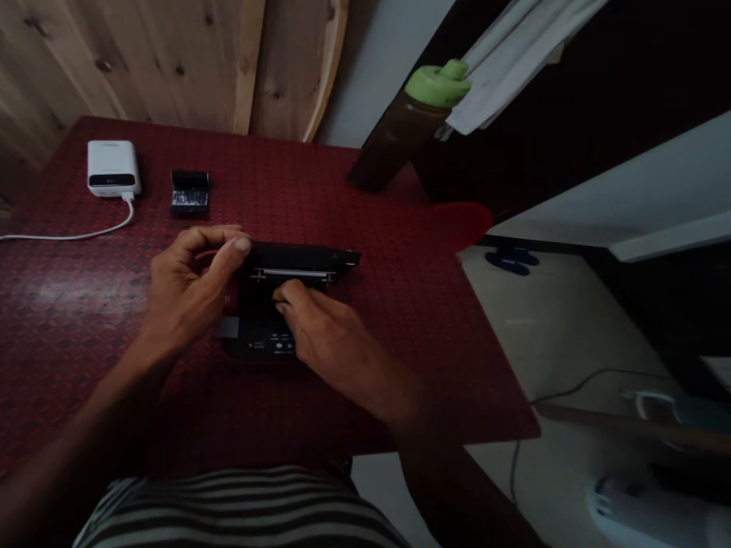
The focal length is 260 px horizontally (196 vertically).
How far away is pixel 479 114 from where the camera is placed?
730mm

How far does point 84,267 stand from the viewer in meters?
0.240

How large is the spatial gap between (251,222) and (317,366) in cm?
31.5

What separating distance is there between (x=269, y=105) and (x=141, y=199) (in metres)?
0.430

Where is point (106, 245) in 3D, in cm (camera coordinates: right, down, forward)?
(-35.6, -5.3, 26.6)

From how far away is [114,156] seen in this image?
0.972 ft

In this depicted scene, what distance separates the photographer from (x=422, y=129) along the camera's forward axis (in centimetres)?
44.9

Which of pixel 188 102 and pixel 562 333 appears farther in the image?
pixel 562 333

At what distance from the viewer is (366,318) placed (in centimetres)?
40.1

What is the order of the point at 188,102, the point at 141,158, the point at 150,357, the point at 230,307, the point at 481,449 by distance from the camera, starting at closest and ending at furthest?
the point at 150,357 → the point at 230,307 → the point at 141,158 → the point at 188,102 → the point at 481,449

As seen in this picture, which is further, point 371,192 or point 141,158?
point 371,192

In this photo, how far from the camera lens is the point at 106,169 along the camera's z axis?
0.282 meters

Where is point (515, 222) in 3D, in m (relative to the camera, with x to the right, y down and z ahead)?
(0.730, -0.359, 1.667)

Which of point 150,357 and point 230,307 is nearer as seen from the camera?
point 150,357

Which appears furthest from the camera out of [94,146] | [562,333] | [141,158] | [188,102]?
[562,333]

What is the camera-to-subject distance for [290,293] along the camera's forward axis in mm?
207

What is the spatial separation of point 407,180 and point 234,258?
54.7 cm

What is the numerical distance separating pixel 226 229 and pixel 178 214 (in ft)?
0.771

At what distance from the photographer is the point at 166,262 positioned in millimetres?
155

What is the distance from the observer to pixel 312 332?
19.5cm

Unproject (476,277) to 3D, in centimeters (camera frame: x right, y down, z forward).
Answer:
(59.5, 2.7, 179.5)

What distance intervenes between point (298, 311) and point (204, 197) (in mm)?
344

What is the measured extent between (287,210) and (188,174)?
18.8 centimetres
